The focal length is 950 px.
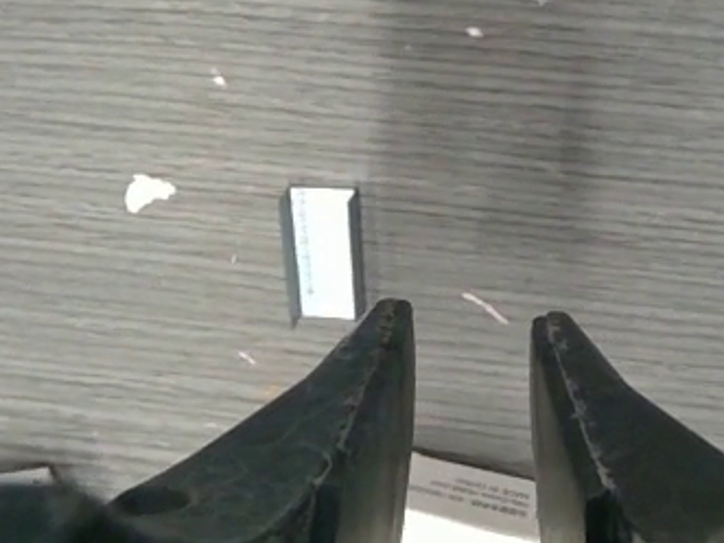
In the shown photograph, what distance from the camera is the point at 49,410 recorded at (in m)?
0.209

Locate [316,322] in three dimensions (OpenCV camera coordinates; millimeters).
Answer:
(-8, 10, 182)

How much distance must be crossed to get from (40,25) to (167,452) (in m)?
0.090

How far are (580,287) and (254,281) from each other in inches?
2.39

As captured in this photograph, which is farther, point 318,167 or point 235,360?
point 235,360

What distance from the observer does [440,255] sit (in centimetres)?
16.9

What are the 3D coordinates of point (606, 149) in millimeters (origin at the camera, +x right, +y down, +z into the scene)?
(41, -20, 153)

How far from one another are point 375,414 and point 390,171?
0.070 m

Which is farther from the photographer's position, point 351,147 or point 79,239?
point 79,239

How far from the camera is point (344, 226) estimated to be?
0.171 metres

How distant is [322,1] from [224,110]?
0.027 m

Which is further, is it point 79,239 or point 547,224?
point 79,239

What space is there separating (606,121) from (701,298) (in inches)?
1.45

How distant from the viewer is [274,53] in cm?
15.9

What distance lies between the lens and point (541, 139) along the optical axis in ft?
0.507

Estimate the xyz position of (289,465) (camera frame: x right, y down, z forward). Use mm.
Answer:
(-6, 17, 87)

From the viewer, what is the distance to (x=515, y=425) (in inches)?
7.19

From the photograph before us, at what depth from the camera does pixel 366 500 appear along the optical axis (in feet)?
0.319

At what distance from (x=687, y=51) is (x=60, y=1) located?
0.104m

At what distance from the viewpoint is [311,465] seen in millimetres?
87

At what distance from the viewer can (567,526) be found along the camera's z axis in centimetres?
8.6
